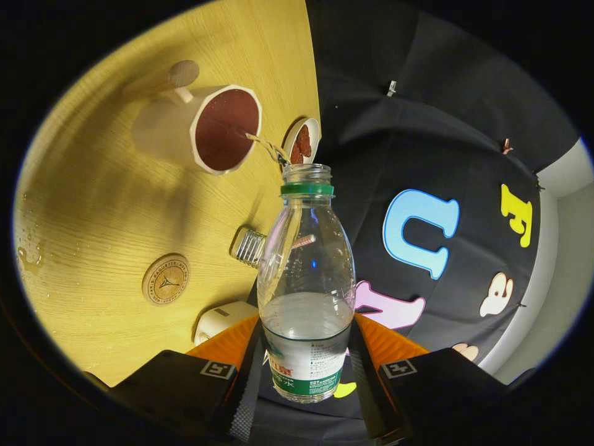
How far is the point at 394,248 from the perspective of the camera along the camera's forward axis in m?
0.627

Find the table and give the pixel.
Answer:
(93, 204)

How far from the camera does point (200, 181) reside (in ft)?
0.925

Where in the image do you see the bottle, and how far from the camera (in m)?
(306, 291), 0.099 m

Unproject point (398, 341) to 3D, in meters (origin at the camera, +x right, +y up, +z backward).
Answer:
(0.055, -0.075, -0.084)

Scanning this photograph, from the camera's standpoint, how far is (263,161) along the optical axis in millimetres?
438

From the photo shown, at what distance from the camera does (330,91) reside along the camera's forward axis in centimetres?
75.0

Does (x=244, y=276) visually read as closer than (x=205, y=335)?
No

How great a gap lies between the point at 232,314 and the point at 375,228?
1.748 ft

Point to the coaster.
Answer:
(166, 279)

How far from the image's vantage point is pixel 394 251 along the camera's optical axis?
624 mm

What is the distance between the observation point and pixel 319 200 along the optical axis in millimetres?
108

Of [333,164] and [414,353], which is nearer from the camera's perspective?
[414,353]

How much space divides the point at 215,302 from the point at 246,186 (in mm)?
309

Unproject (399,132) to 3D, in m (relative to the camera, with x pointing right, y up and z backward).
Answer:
(0.446, 0.469, -0.738)

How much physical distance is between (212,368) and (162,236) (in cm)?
23.6

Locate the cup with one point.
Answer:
(198, 127)

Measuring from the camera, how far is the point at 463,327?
50.3cm

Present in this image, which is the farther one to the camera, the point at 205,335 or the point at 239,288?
the point at 239,288

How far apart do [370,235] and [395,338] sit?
597 mm

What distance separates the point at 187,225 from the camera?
0.285 meters
